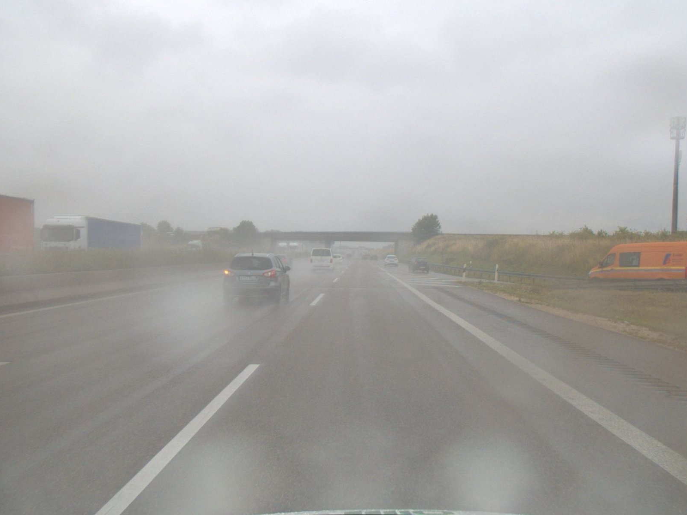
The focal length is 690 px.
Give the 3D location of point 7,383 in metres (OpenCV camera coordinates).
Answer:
(-3.66, 1.31, 7.66)

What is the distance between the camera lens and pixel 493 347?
38.2 ft

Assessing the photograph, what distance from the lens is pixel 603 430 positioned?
20.1 ft

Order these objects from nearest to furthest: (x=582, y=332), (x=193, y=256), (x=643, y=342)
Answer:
(x=643, y=342) < (x=582, y=332) < (x=193, y=256)

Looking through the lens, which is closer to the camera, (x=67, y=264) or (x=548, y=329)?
(x=548, y=329)

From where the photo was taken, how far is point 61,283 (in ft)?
75.8

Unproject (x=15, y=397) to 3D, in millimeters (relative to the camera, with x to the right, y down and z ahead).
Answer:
(-3410, 1385, 7321)

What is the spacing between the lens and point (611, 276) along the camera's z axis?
37990 mm

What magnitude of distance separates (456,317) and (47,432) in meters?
12.4

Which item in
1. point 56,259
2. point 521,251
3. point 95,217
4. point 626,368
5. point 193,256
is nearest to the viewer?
point 626,368

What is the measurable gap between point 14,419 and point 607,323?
528 inches

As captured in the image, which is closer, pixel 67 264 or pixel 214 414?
pixel 214 414

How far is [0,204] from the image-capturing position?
33.3 m

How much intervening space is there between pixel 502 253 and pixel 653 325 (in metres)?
55.5

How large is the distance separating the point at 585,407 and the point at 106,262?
79.6 ft

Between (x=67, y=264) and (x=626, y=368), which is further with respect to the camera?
(x=67, y=264)

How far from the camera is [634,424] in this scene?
20.7 feet

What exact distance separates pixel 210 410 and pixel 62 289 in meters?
18.3

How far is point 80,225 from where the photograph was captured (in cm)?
5361

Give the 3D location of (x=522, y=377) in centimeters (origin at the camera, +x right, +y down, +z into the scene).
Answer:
(228, 146, 878)

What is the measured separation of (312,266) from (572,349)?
42.9 metres

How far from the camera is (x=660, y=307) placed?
73.2 feet

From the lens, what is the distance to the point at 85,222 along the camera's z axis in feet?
179
